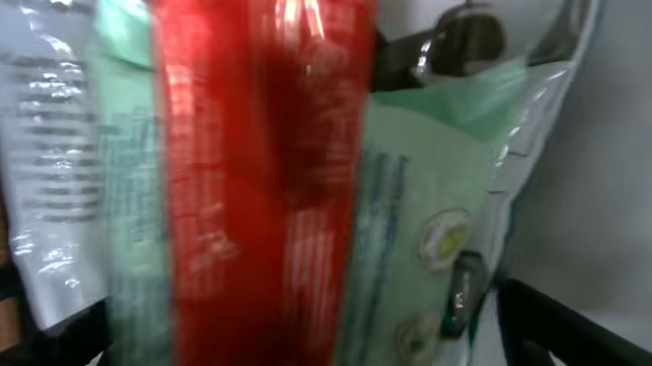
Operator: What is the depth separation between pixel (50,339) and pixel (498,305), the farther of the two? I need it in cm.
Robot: About 2.8 cm.
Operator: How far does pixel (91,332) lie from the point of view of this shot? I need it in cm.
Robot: About 7.0 cm.
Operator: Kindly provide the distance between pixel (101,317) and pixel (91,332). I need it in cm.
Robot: About 0.4 cm.
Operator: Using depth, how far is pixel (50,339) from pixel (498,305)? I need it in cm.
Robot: About 10.5 cm.
